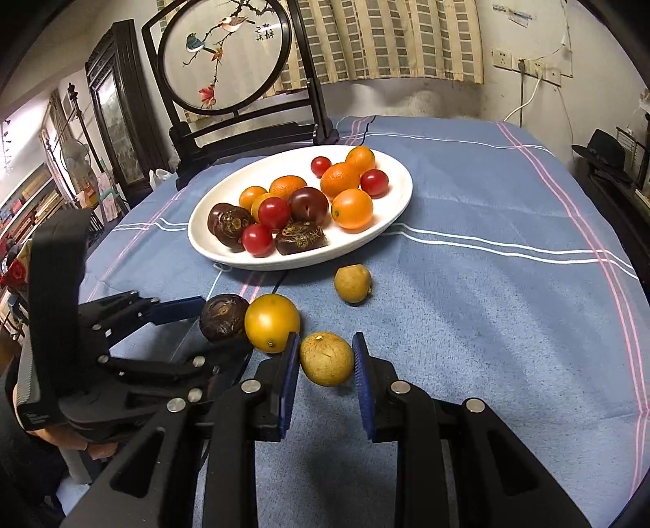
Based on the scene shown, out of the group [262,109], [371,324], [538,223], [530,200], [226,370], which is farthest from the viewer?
[262,109]

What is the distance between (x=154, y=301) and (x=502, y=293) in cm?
27.6

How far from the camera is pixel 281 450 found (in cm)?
11.7

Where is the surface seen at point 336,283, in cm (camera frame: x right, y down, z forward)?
(0.7, 0.5, 17.9)

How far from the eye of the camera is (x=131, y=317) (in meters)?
0.146

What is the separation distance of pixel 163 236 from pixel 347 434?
36.4cm

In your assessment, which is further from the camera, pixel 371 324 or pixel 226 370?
pixel 371 324

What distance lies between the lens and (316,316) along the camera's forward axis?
180 millimetres

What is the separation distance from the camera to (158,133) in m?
1.176

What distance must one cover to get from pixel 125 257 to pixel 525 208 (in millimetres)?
557

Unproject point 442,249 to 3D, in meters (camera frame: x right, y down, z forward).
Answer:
(0.100, -0.024, 0.201)

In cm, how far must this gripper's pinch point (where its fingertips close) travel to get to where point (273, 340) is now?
3.6

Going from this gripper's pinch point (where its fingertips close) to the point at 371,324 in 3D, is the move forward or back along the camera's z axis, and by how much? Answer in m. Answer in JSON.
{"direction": "forward", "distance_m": 0.038}

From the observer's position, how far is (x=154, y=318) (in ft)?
0.539

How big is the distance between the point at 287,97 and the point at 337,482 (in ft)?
4.027

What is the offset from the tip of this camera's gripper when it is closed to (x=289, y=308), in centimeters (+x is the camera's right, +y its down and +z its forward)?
(-2.4, -1.7, 2.5)

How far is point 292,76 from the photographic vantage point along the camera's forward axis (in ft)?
2.424

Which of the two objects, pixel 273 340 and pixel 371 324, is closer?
pixel 273 340

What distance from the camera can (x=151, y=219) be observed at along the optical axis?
1.265 ft

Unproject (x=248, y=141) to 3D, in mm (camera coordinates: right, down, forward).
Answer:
(-159, -277, 443)

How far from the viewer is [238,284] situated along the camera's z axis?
21.9 centimetres

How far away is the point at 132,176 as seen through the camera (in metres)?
1.281

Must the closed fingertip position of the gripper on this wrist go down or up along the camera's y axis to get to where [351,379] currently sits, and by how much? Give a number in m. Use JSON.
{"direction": "down", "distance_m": 0.025}

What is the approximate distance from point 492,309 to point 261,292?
0.597 ft

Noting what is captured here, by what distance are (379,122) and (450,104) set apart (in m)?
0.584

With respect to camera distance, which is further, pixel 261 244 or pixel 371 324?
pixel 261 244

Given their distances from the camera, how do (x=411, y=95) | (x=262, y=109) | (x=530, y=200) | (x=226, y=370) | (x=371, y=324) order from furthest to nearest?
(x=411, y=95), (x=262, y=109), (x=530, y=200), (x=371, y=324), (x=226, y=370)
